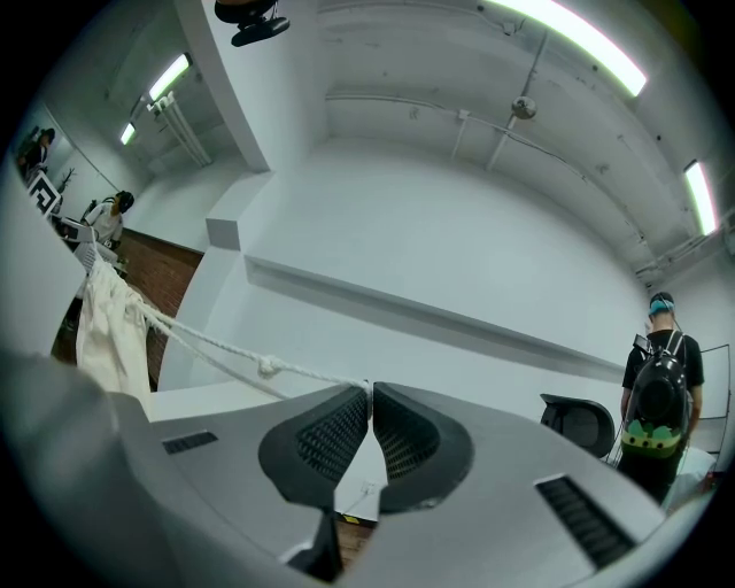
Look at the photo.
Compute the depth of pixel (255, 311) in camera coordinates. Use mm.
Roughly 1093 mm from the viewpoint.
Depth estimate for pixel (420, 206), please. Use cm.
It's 116.6 cm away.
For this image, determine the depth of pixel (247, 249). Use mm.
The depth is 1071 mm.
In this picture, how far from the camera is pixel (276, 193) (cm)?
It's 115.1 cm away.
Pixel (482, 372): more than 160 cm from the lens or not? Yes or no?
no
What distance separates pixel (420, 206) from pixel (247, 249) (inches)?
That's roughly 51.0 in.
